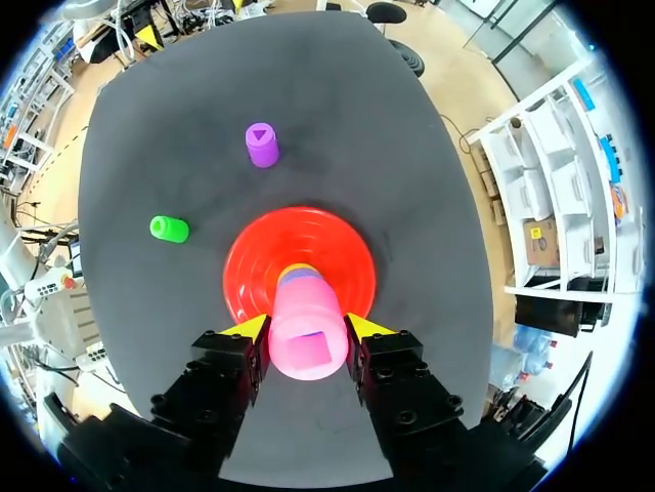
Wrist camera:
Seen from the camera, the pink cylinder at [303, 332] lies at a depth of 4 inches.
The range from the camera to the spot at [238, 207] is 10 inches.
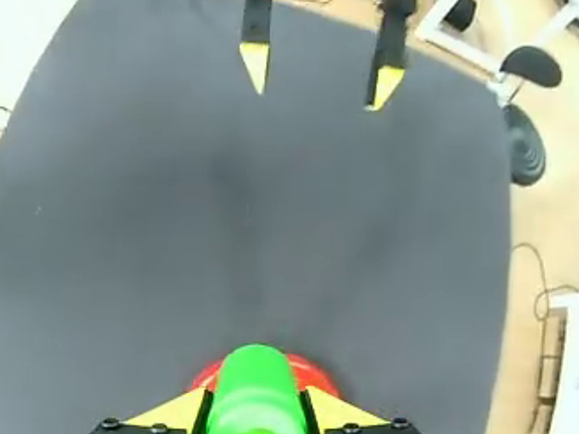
Seen from the camera, the spot at [301, 185] lies at a depth of 16 inches.
The range from the camera to the spot at [251, 184] is 16 inches.
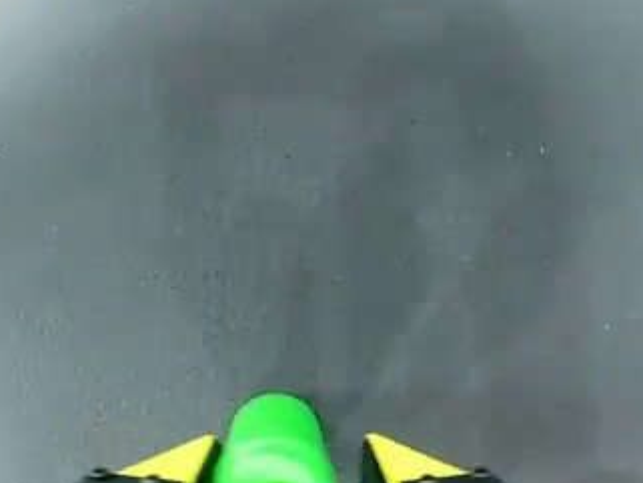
Seen from the camera, the green cylinder at [275, 467] lies at a depth of 3 inches.
The range from the camera to the spot at [205, 393] is 5 inches.
